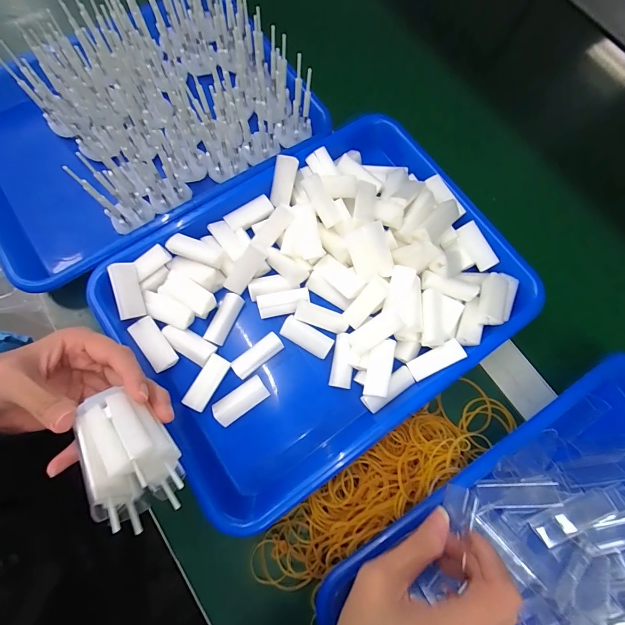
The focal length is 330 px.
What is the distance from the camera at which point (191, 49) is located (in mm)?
357

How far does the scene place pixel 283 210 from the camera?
0.939 ft

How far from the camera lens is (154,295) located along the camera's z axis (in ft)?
0.935

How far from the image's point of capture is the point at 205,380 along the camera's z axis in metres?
0.268

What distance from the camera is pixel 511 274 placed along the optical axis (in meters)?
0.299

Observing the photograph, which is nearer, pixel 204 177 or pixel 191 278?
pixel 191 278

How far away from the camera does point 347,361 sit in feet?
0.912

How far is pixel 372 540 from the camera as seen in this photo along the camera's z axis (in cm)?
24.0

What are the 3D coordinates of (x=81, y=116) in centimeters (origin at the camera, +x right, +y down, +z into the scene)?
(-23.1, -19.5, 32.9)

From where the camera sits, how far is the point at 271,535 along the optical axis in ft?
0.850

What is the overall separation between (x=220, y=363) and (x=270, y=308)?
62mm

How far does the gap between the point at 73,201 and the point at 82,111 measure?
9.2cm

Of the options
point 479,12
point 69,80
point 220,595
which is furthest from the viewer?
point 479,12

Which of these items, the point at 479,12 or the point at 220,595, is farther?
the point at 479,12

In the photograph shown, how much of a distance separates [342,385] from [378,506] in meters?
0.093

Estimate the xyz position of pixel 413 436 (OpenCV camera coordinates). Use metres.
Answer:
(0.081, 0.099, 0.263)

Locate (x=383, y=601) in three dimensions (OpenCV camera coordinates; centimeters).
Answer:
(4.1, 16.7, 19.0)

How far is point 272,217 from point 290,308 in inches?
3.21

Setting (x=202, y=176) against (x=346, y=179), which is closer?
(x=346, y=179)

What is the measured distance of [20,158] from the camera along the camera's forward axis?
0.341m

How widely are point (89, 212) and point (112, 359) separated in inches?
7.63

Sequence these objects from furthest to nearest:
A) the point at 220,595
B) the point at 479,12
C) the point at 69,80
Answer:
1. the point at 479,12
2. the point at 69,80
3. the point at 220,595

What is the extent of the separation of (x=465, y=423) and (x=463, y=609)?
0.138m
